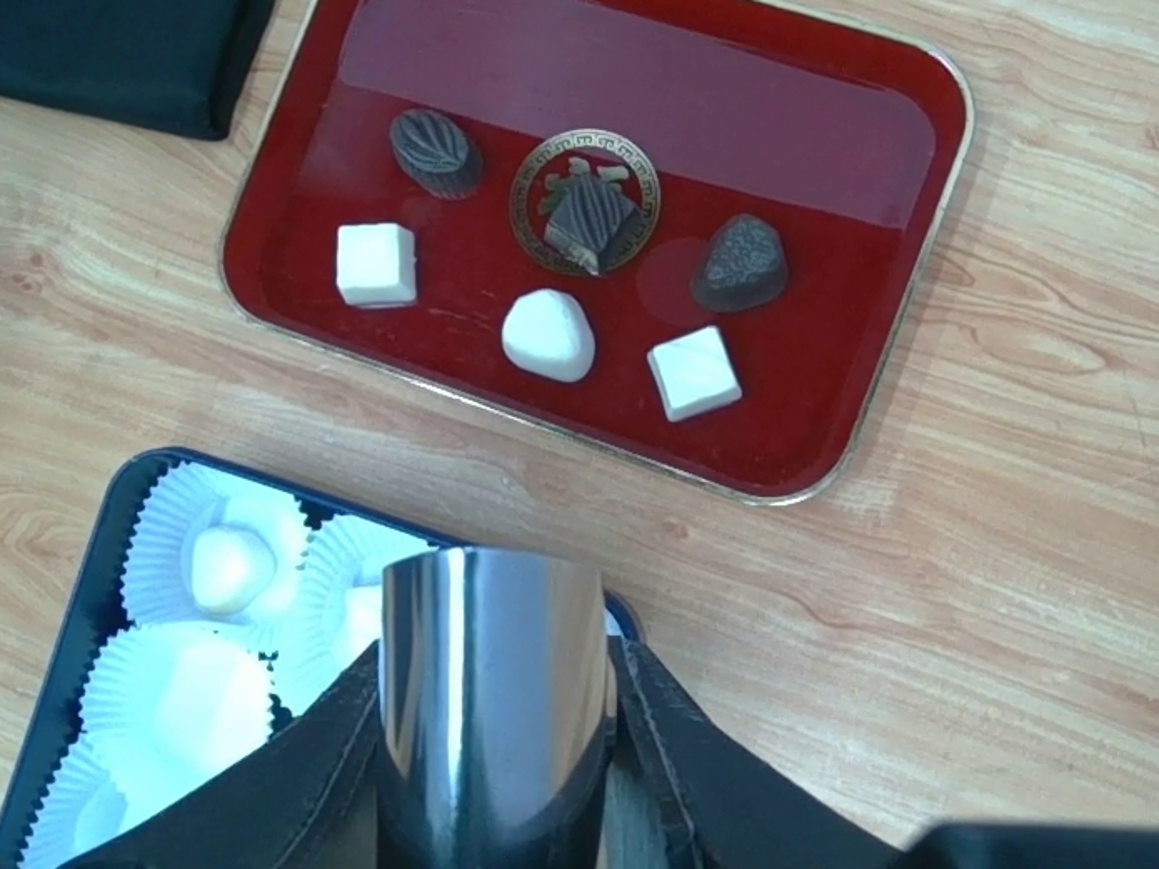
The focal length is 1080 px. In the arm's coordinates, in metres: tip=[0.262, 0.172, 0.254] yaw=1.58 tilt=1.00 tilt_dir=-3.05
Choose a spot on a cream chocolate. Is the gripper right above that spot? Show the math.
Cream chocolate: pixel (227, 567)
Going straight down, the gripper lands at: (498, 661)
Offset right in the picture ≈ -0.134 m
Offset up in the picture ≈ 0.035 m
Picture right, in the arm's axes = (cos(yaw), sin(yaw)) = (cos(1.58), sin(1.58)) = (-0.009, 1.000)
Picture up, in the arm's axes = (-sin(yaw), cos(yaw)) = (-1.000, -0.009)
Move = offset right × picture right + offset up × picture up = -0.134 × (-0.009, 1.000) + 0.035 × (-1.000, -0.009) = (-0.034, -0.134) m
Goal = tip + move = (0.262, 0.172) + (-0.034, -0.134) = (0.228, 0.038) m
Distance to move = √((-0.034)² + (-0.134)²) = 0.138 m
Lined up (within 0.02 m)? 0.138 ≥ 0.02, so no
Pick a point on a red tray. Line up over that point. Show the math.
Red tray: pixel (879, 292)
Going straight down, the gripper lands at: (498, 661)
Offset right in the picture ≈ 0.098 m
Offset up in the picture ≈ 0.125 m
Picture right, in the arm's axes = (cos(yaw), sin(yaw)) = (cos(1.58), sin(1.58)) = (-0.009, 1.000)
Picture up, in the arm's axes = (-sin(yaw), cos(yaw)) = (-1.000, -0.009)
Move = offset right × picture right + offset up × picture up = 0.098 × (-0.009, 1.000) + 0.125 × (-1.000, -0.009) = (-0.126, 0.097) m
Goal = tip + move = (0.262, 0.172) + (-0.126, 0.097) = (0.136, 0.269) m
Distance to move = √((-0.126)² + 0.097²) = 0.159 m
Lined up already (within 0.02 m)? 0.159 ≥ 0.02, so no
